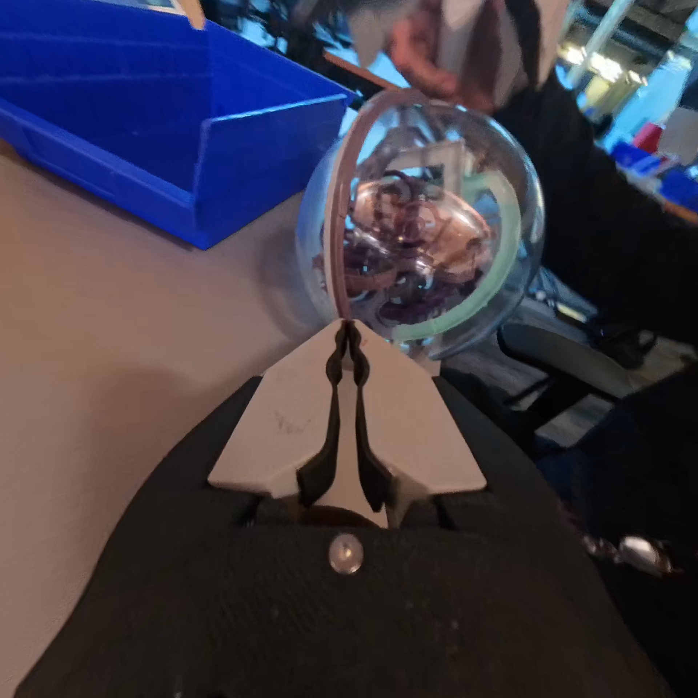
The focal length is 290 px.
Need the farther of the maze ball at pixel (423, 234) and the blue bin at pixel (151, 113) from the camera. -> The blue bin.
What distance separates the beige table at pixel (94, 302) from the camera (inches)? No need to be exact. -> 8 inches.
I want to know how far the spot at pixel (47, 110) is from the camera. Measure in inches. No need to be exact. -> 10 inches.
